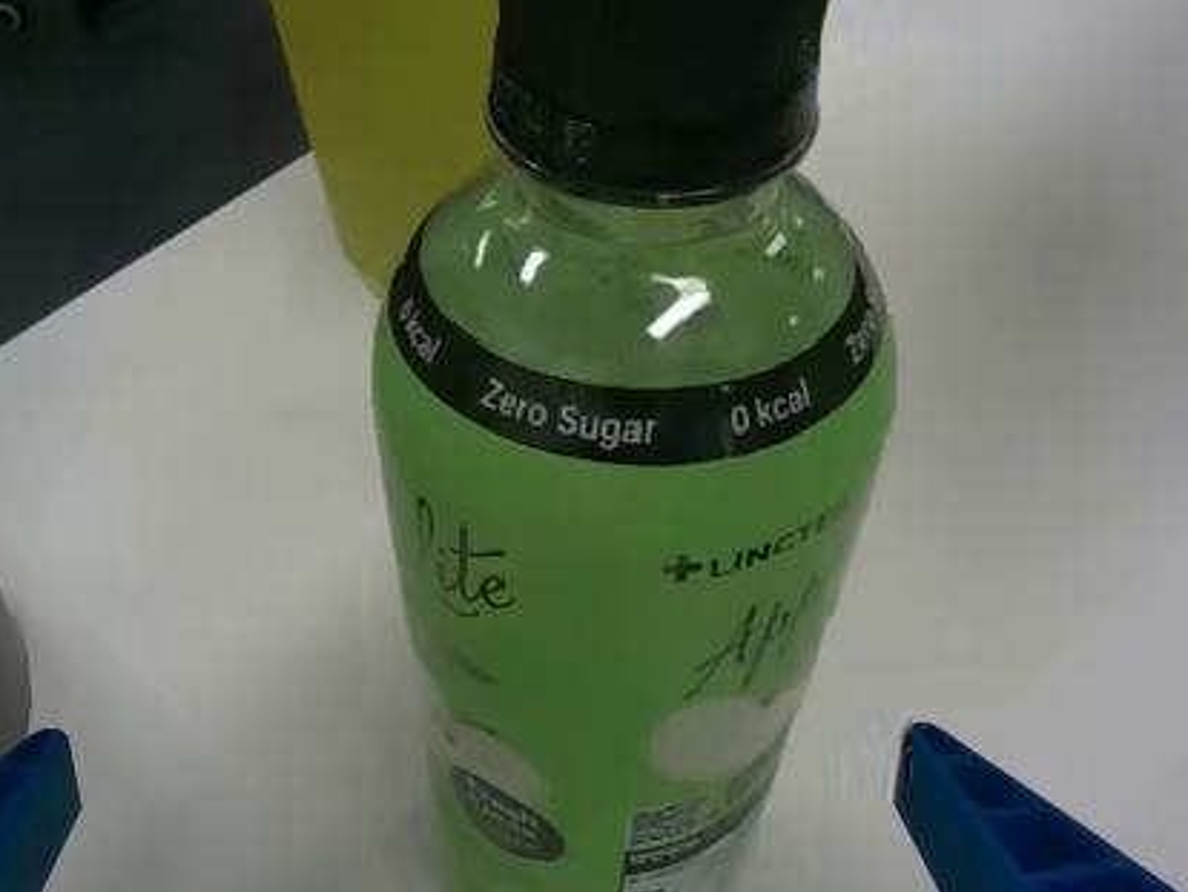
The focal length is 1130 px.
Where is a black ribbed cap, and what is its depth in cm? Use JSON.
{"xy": [635, 15], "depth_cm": 9.2}
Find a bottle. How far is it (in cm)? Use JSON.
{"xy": [629, 437], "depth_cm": 11.1}
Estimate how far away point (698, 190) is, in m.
0.10
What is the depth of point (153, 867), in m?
0.25
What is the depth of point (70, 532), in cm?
31.6
